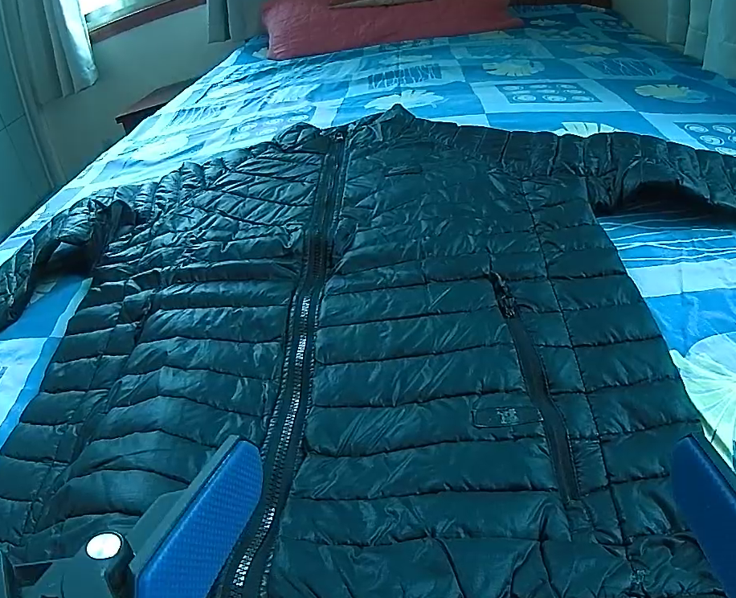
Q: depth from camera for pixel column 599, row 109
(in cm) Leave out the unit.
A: 68.8
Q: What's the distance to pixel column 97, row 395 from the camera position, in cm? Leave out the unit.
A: 32.7
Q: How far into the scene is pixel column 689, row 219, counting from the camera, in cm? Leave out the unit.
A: 41.7
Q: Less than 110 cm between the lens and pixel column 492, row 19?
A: No
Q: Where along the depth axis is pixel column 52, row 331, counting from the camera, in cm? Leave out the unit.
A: 43.6
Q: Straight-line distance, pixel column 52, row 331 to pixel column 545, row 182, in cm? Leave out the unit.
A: 51.6
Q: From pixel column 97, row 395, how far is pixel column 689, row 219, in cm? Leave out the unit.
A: 55.4
